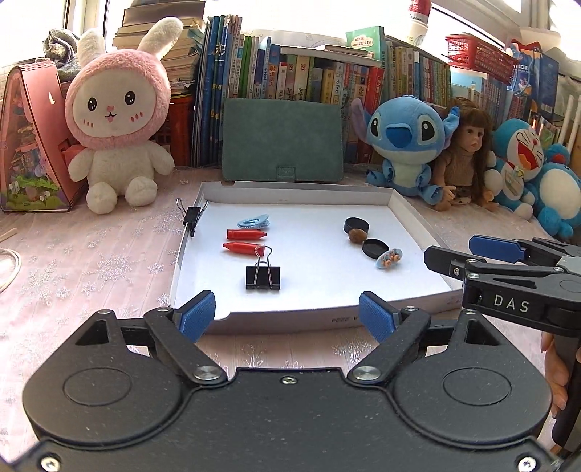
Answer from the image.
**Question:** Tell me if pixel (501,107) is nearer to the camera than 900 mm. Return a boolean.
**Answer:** True

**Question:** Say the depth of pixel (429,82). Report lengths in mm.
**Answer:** Roughly 524 mm.

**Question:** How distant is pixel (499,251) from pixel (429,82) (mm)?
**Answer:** Roughly 528 mm.

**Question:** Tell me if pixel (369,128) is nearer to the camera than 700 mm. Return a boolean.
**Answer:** True

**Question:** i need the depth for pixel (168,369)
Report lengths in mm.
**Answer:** Roughly 57 mm.

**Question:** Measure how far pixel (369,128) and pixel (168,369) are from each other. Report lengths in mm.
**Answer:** Roughly 512 mm.

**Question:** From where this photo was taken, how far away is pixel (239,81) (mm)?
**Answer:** Roughly 444 mm.

